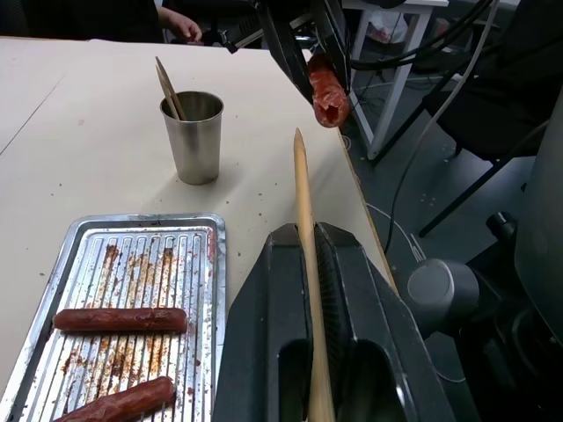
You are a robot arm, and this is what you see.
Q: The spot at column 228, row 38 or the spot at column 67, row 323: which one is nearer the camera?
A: spot at column 67, row 323
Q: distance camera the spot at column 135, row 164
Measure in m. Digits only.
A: 0.393
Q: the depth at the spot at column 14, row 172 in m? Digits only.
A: 0.365
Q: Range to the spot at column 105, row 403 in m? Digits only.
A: 0.200
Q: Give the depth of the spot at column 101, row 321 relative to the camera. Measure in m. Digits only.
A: 0.241
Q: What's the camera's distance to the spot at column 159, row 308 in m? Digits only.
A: 0.249
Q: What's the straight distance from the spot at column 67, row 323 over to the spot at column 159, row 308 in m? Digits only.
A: 0.062
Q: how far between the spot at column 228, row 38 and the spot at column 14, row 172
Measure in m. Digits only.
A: 0.267
